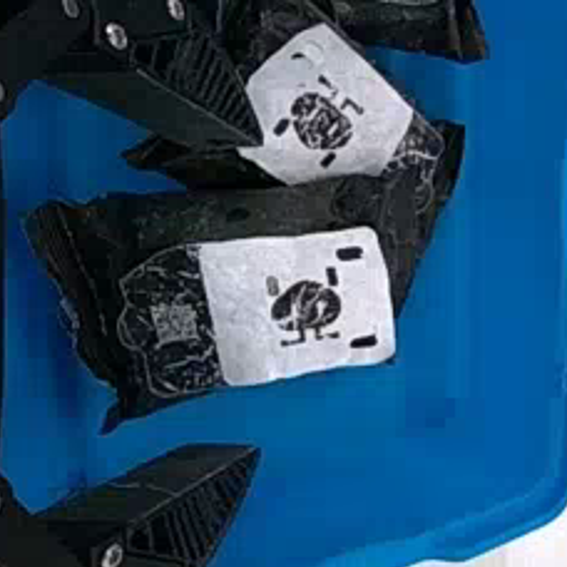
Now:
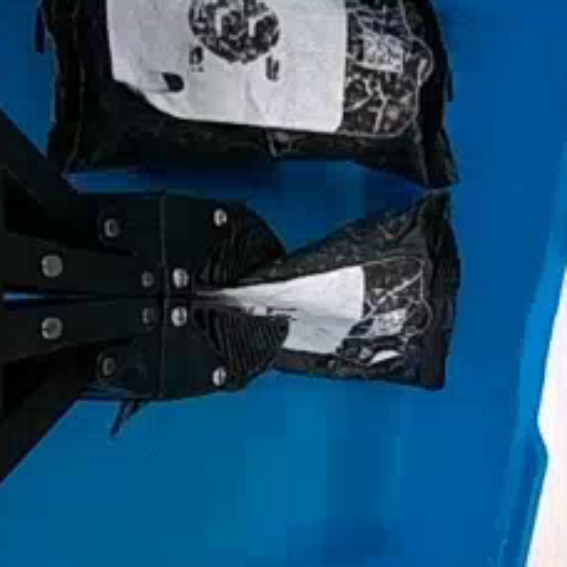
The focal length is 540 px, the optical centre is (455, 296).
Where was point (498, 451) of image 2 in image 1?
[551, 289]
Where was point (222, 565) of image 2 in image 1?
[320, 425]
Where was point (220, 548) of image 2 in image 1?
[317, 407]
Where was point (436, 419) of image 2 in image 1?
[491, 280]
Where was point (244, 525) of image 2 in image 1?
[336, 388]
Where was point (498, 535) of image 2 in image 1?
[561, 365]
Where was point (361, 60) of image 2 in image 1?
out of view
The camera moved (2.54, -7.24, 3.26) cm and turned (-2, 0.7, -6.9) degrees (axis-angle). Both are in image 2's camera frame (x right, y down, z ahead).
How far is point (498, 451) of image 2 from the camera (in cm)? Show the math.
In image 1: (551, 289)
Lens distortion: small
Corrected for the turn = (551, 289) rotated by (2, -0.7, 6.9) degrees = (546, 281)
Disparity in y = 281 - 451 = -170 px
Pixels from centre = 281 - 296 = -15 px
Depth = (focal length × move down - pixels from centre × move ahead) / disparity = (540 × (-7.24) - (-15) × 3.26) / (-170) = (-3909.6 - (-48.9)) / (-170) = -3860.7 / (-170) = 22.7 cm
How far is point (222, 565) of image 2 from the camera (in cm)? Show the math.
In image 1: (320, 425)
Lens distortion: small
Corrected for the turn = (320, 425) rotated by (2, -0.7, 6.9) degrees = (301, 388)
Disparity in y = 388 - 565 = -177 px
Pixels from centre = 388 - 296 = 92 px
Depth = (focal length × move down - pixels from centre × move ahead) / disparity = (540 × (-7.24) - 92 × 3.26) / (-177) = (-3909.6 - 299.92) / (-177) = -4209.52 / (-177) = 23.8 cm
